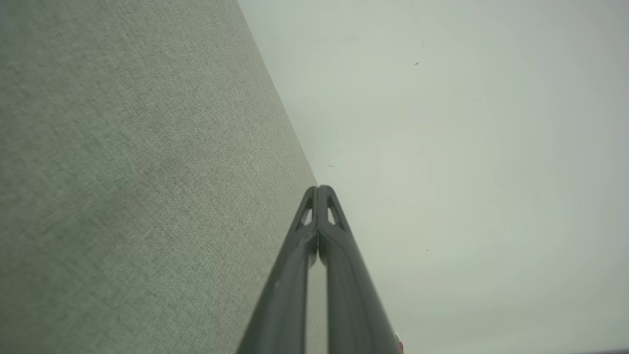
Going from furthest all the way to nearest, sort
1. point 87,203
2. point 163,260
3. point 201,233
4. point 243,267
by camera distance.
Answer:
point 243,267, point 201,233, point 163,260, point 87,203

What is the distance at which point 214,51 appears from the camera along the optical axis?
28.0 cm

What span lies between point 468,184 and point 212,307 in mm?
639

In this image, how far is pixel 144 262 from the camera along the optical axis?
0.138 meters

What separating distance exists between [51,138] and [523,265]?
0.973 meters

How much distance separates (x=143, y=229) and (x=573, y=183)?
0.817m

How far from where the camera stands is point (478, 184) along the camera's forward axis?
1.960 feet

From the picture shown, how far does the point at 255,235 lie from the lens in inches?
9.78

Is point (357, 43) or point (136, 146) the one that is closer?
point (136, 146)

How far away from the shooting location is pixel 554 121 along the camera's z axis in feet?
1.581

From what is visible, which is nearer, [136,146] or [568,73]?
[136,146]

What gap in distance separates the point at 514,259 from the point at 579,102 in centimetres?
44.3

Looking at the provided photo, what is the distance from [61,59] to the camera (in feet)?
0.400

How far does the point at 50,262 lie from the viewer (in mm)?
101

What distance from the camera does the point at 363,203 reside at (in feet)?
2.201

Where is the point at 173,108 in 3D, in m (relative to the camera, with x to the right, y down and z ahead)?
(-0.108, -0.052, 0.187)

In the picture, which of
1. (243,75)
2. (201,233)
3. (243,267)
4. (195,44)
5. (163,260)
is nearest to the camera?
(163,260)

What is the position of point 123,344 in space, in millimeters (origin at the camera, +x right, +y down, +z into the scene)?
(-101, 88, 119)

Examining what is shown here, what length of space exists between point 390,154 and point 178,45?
19.50 inches

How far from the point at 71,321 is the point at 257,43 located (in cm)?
52.9

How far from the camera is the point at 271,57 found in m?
0.518

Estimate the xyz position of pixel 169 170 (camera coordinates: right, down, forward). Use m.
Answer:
(-0.101, -0.004, 0.168)

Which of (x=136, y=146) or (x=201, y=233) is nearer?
(x=136, y=146)
